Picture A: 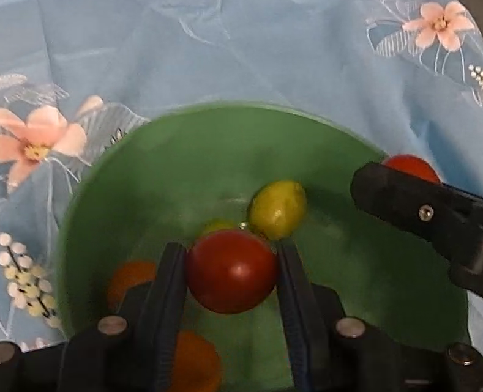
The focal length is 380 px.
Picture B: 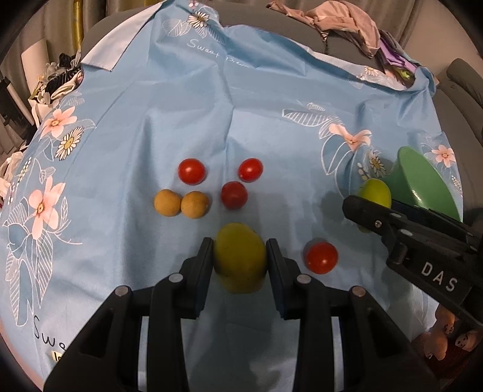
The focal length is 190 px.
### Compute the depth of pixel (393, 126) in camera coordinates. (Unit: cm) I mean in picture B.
The camera is 42.0 centimeters from pixel (393, 126).

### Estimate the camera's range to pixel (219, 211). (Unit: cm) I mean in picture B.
I'd estimate 18.1 centimeters.

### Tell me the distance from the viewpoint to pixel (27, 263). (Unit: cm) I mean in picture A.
Roughly 17.2 centimeters.

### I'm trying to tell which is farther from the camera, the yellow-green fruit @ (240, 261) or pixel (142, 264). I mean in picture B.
Looks like pixel (142, 264).

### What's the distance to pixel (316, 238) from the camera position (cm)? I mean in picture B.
Depth: 18.2 centimeters.

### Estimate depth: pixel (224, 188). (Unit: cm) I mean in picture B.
It's roughly 17.6 centimeters from the lens.

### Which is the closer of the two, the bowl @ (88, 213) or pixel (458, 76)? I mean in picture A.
That would be the bowl @ (88, 213).

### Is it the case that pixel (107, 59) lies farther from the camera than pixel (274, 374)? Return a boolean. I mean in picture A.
True

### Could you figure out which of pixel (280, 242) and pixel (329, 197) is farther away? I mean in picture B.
The farther one is pixel (329, 197).

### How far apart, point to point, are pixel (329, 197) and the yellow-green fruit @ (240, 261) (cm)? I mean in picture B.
They're about 16.6 centimeters apart.

